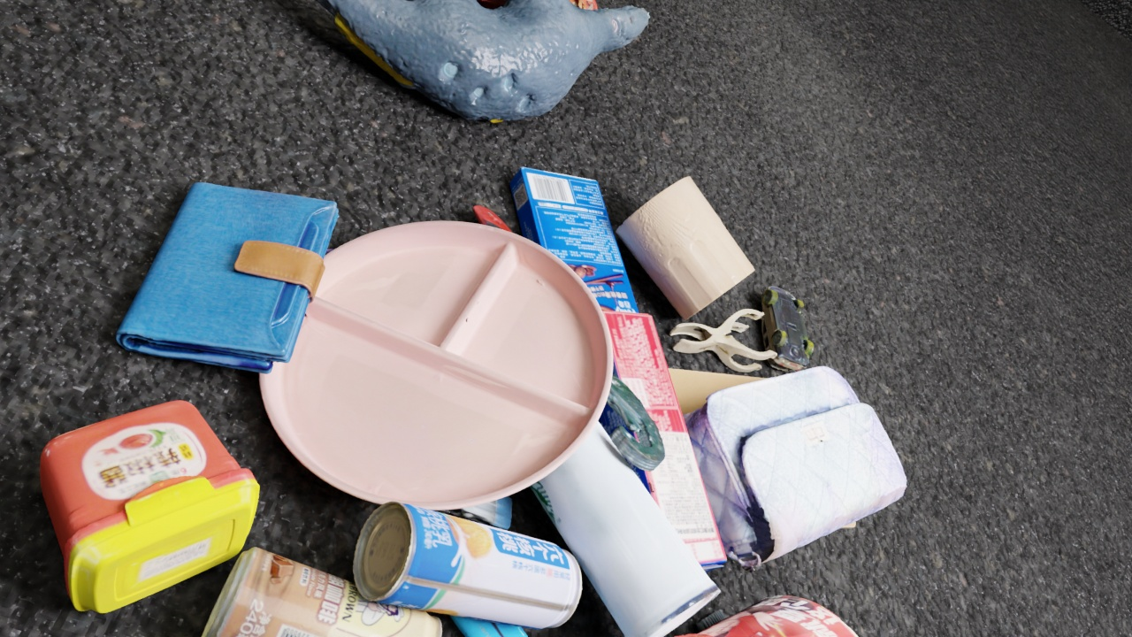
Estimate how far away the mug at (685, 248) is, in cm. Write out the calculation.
Edge pixels: (649, 199), (720, 296)
Real span ~ 11.2 cm
Apparent span = sqrt((720 - 649)**2 + (296 - 199)**2) = 120 px
Focal length ~ 810 px
Depth = focal length * real span / apparent span = 810 * 11.2 / 120 = 75.6 cm
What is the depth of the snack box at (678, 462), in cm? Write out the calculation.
Edge pixels: (624, 312), (703, 567)
Real span ~ 20.5 cm
Apparent span = sqrt((703 - 624)**2 + (567 - 312)**2) = 267 px
Depth = focal length * real span / apparent span = 810 * 20.5 / 267 = 62.2 cm
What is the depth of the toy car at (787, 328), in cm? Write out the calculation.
Edge pixels: (775, 286), (795, 371)
Real span ~ 8.6 cm
Apparent span = sqrt((795 - 775)**2 + (371 - 286)**2) = 87 px
Depth = focal length * real span / apparent span = 810 * 8.6 / 87 = 80.1 cm
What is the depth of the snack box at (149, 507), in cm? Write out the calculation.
Edge pixels: (57, 540), (253, 474)
Real span ~ 10.9 cm
Apparent span = sqrt((253 - 57)**2 + (540 - 474)**2) = 207 px
Depth = focal length * real span / apparent span = 810 * 10.9 / 207 = 42.7 cm
